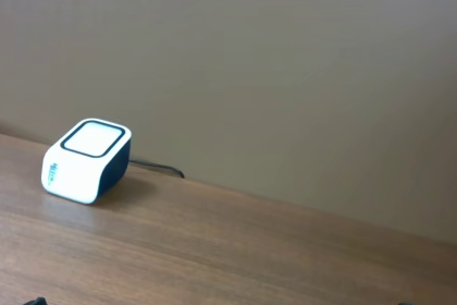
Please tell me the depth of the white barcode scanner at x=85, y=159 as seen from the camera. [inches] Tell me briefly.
19.0 inches from the camera.
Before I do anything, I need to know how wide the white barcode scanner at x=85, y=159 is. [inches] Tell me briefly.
Somewhere near 4.3 inches.
